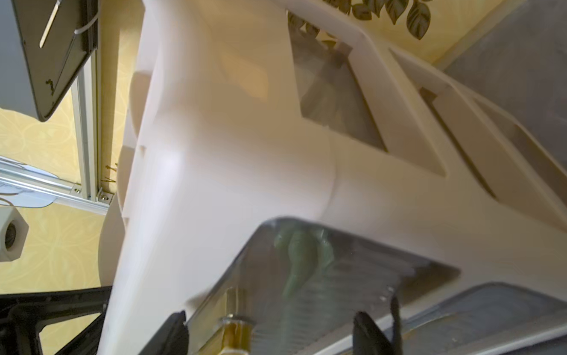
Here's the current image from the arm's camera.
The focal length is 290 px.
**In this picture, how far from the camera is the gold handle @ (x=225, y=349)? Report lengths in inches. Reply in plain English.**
The gold handle @ (x=225, y=349) has a depth from the camera of 4.2 inches.

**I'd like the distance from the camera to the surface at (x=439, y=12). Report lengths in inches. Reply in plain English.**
The depth of the surface at (x=439, y=12) is 12.7 inches.

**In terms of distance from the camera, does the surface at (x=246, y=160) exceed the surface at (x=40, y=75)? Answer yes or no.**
No

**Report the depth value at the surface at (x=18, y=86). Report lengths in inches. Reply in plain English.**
In this image, the depth of the surface at (x=18, y=86) is roughly 9.0 inches.

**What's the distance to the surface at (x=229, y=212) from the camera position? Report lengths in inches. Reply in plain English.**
From the viewpoint of this photo, the surface at (x=229, y=212) is 2.8 inches away.

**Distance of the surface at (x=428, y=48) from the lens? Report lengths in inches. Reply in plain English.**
The camera is separated from the surface at (x=428, y=48) by 13.9 inches.

